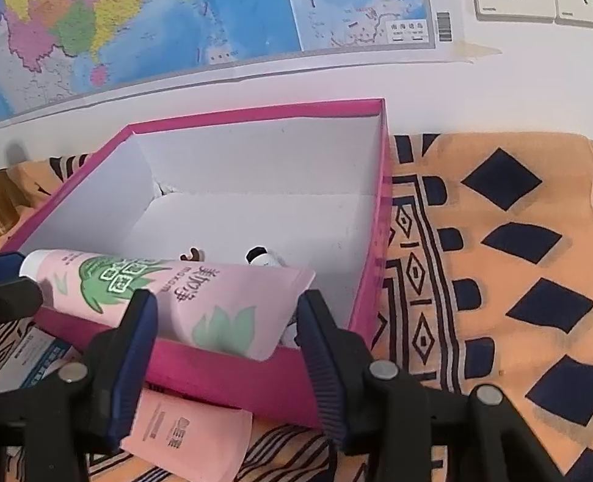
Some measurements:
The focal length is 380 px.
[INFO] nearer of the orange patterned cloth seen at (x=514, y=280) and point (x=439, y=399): point (x=439, y=399)
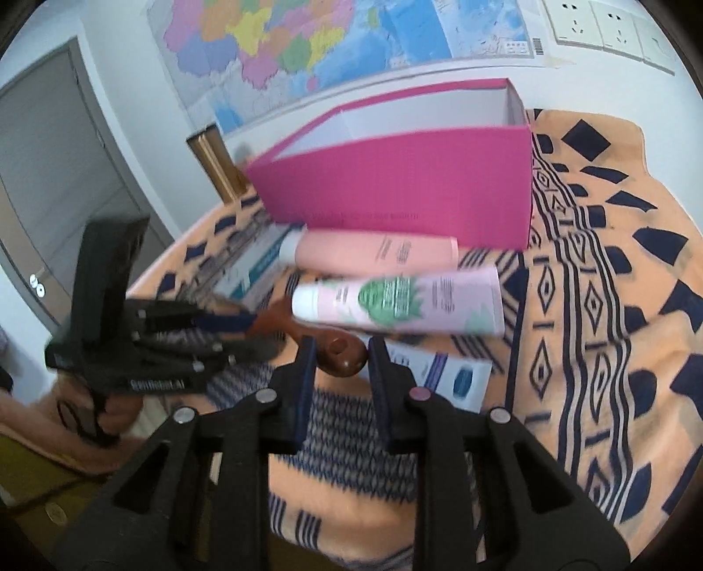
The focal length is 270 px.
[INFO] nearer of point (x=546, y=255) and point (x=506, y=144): point (x=506, y=144)
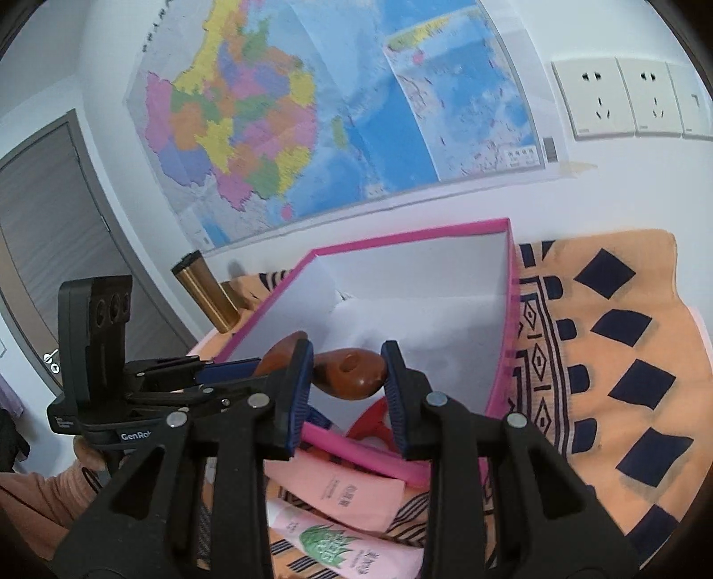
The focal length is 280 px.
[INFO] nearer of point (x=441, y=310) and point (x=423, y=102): point (x=423, y=102)
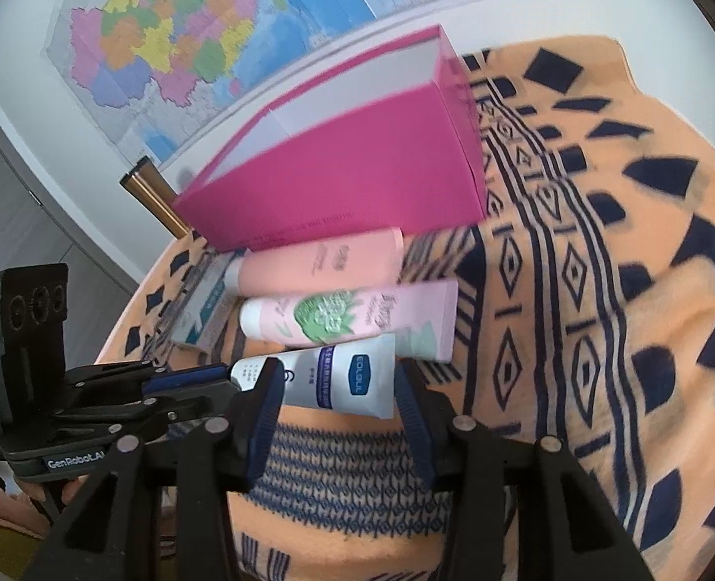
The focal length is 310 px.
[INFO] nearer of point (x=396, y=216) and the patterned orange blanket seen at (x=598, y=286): the patterned orange blanket seen at (x=598, y=286)
